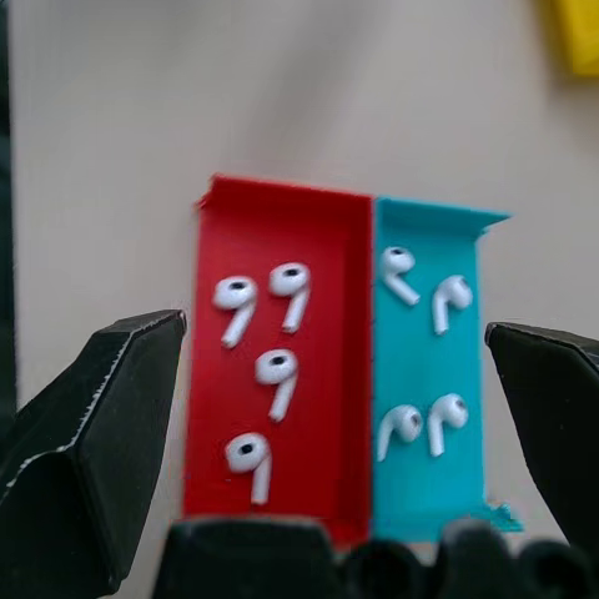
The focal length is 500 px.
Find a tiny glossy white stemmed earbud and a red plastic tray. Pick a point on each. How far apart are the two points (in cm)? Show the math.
Tiny glossy white stemmed earbud: at (451, 411), depth ≈ 23.7 cm
Red plastic tray: at (258, 225), depth ≈ 23.2 cm
Difference across the image ≈ 12.8 cm
Depth difference = 23.7 − 23.2 = 0.5 cm
Distance = √(difference across the image² + depth difference²) = √(12.8² + 0.5²) = 12.8 cm
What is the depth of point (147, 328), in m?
0.08
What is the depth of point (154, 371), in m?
0.08
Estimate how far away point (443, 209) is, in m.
0.23
